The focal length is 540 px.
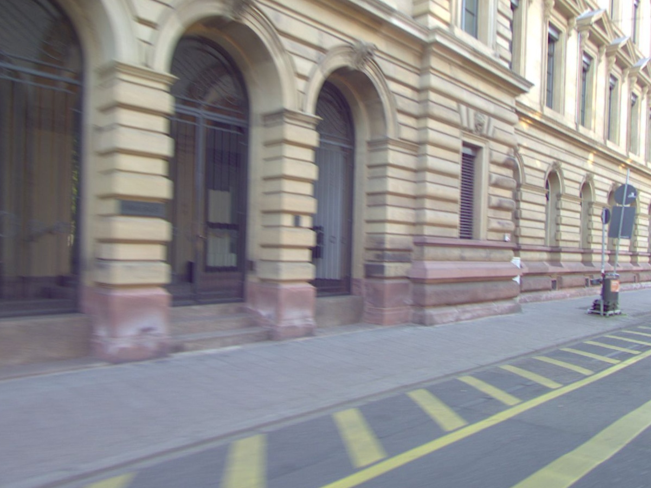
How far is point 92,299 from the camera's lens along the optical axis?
6.77 m

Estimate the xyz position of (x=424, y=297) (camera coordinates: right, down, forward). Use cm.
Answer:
(200, 104, 1100)

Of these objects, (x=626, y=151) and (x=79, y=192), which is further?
(x=626, y=151)

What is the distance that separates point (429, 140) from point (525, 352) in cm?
450

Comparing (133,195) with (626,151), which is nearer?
(133,195)

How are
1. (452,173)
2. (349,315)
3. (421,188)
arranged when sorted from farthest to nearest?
(452,173) > (421,188) > (349,315)

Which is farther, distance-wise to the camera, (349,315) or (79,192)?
(349,315)

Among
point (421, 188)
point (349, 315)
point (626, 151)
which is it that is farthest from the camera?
point (626, 151)

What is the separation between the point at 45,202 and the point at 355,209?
19.1 feet

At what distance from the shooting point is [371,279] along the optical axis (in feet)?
35.6

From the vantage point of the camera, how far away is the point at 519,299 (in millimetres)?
14117

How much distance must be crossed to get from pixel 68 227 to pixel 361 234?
19.0 ft

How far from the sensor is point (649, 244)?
2797 cm

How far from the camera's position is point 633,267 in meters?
25.5

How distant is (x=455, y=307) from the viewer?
38.4 feet

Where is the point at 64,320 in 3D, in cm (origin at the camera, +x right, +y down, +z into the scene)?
(-322, 90, 644)

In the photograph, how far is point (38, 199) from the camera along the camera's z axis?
8.99 metres

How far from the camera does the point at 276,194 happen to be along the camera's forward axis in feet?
28.4

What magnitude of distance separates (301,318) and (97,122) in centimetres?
421

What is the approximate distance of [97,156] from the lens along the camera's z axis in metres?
6.84

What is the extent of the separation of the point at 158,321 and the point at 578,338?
8.30 meters

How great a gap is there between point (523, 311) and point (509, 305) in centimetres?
56

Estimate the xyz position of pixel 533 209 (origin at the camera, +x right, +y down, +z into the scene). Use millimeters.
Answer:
(6533, -1035, 17359)
